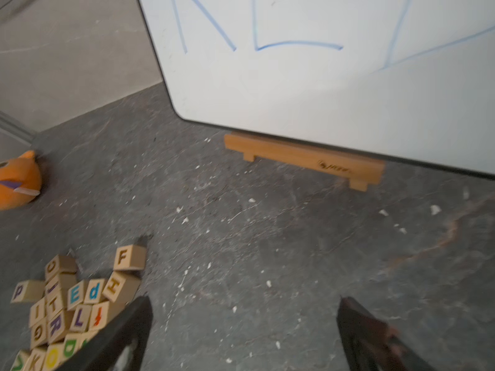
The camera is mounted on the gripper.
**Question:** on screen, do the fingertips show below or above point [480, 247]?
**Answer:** In the photo, the fingertips are below point [480, 247].

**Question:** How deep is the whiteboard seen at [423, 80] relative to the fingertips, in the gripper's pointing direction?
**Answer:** 111 millimetres more.

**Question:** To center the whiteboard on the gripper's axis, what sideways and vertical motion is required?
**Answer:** You'd go 129 millimetres to the right and 84 millimetres up.

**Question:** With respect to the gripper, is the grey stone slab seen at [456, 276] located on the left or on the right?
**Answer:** Right, that's it.

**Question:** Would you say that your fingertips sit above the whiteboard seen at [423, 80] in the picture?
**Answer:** No.

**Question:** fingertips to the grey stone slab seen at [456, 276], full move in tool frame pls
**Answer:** Using the gripper's own axes, the move from the fingertips to the grey stone slab seen at [456, 276] is 196 millimetres to the right, 71 millimetres down and 81 millimetres forward.

